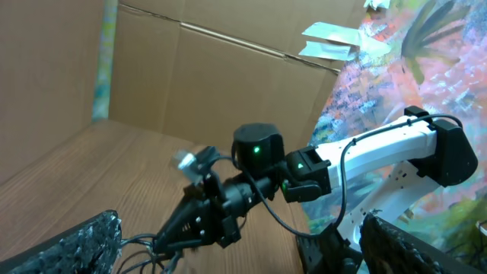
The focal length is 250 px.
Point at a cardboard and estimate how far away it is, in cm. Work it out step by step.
Pixel: (211, 74)
Opposite edges: (112, 74), (335, 74)
Apparent size = 335 - 112 = 223 px
Real size ≈ 82.8 cm
Distance from the camera = focal length · real size / apparent size = 250 · 82.8 / 223 = 92.8 cm
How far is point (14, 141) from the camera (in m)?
0.575
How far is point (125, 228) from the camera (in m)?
0.565
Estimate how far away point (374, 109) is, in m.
1.000
